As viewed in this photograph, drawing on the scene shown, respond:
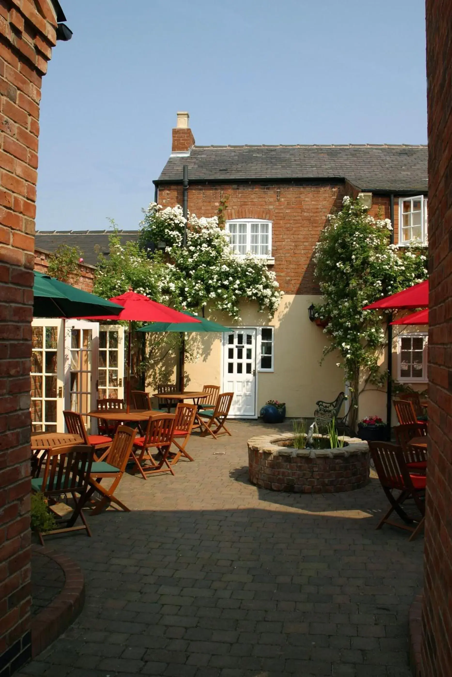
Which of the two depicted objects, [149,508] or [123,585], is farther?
[149,508]

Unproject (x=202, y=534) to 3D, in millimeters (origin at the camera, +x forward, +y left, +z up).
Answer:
(6012, 232, -1919)

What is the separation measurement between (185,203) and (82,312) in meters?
9.00

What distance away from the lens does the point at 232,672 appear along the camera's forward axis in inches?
136

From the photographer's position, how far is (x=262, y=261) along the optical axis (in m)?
15.2

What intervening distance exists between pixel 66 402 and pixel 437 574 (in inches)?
315

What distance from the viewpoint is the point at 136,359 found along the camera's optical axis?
15609mm

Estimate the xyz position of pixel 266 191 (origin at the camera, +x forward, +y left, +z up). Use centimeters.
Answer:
(1598, -105, 382)

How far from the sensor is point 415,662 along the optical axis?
324 cm

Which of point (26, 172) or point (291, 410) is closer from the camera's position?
point (26, 172)

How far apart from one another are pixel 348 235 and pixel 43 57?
10896mm

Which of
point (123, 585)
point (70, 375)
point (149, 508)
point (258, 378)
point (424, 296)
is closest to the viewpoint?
point (123, 585)

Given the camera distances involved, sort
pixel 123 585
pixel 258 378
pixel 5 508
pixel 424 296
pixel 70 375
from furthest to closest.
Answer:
pixel 258 378
pixel 70 375
pixel 424 296
pixel 123 585
pixel 5 508

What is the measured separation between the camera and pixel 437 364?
106 inches

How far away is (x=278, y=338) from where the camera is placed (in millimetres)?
15852

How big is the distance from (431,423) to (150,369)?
530 inches

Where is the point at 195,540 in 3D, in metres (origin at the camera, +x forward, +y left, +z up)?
(5.83, 0.28, -1.92)

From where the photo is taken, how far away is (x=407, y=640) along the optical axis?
3.78 m

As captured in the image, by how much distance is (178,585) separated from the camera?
15.5ft

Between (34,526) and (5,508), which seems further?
(34,526)

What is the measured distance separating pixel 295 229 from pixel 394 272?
359 centimetres

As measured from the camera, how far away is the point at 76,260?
38.0 feet

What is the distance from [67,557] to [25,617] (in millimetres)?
1466
